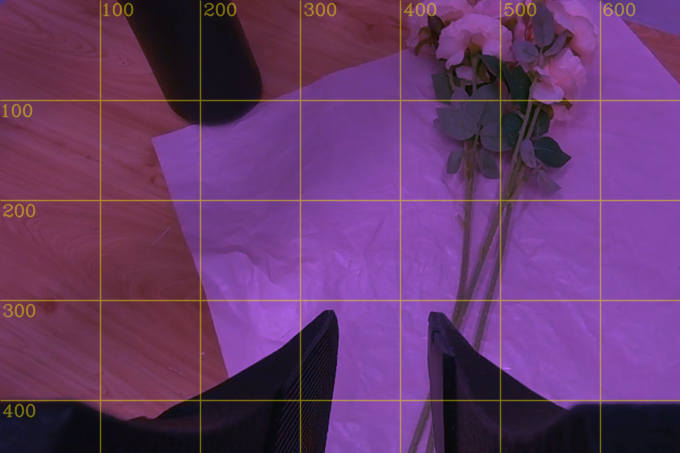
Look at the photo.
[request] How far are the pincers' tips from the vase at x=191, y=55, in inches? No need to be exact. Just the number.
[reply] 15
